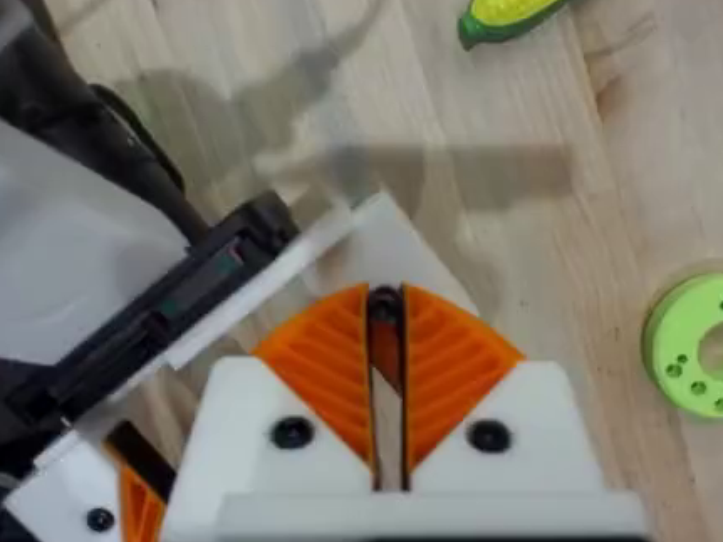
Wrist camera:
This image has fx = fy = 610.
> does the spot at pixel [296, 130] exceed 89 cm in distance from the camera
True or false?
False
> If you measured from the camera, how much farther would the spot at pixel [145, 173] be than the spot at pixel [549, 539], in cm?
11.1 cm
> Need depth of the spot at pixel [390, 41] from the camera. [cm]
35.7 cm
> am i right that the spot at pixel [700, 435] is further from camera than the spot at pixel [79, 113]
True or false?
True
